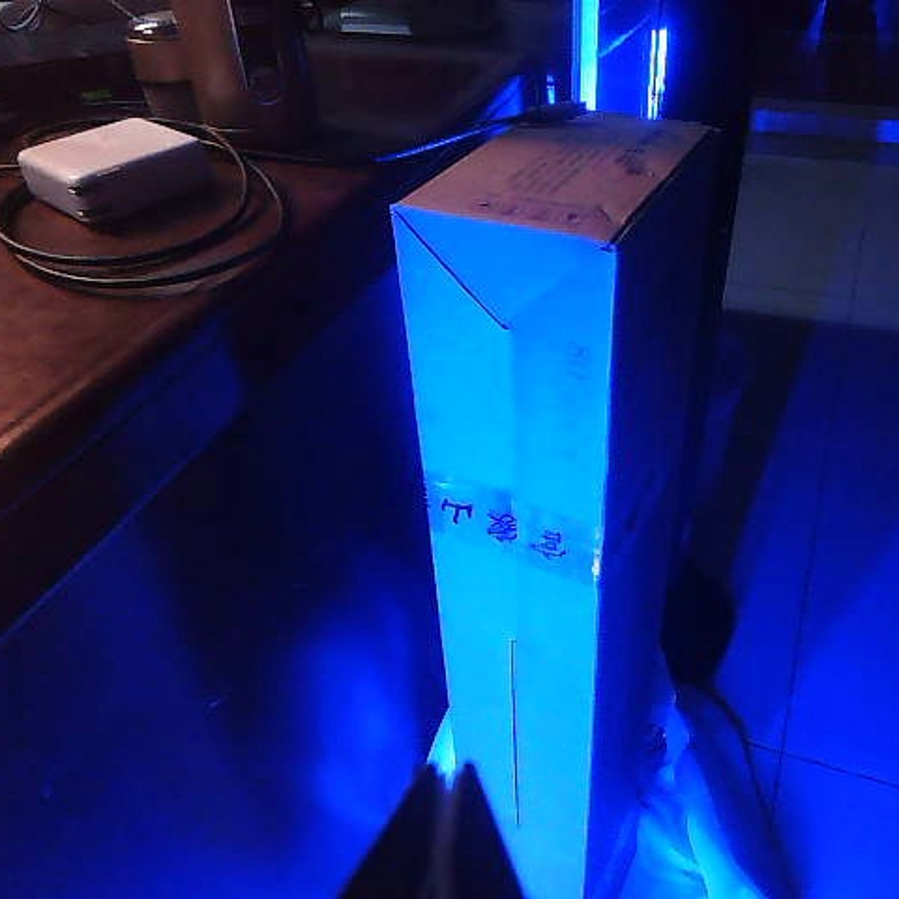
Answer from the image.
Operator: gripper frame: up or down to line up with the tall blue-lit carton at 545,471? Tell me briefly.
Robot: It's down.
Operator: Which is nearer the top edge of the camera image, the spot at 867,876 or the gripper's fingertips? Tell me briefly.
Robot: The gripper's fingertips are nearer the top of the camera image than the spot at 867,876.
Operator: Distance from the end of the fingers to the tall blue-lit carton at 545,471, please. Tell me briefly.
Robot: Around 35.5 cm to the tall blue-lit carton at 545,471.
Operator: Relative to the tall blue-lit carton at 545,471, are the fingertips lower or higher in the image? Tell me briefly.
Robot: In the image, the fingertips appear lower than the tall blue-lit carton at 545,471.
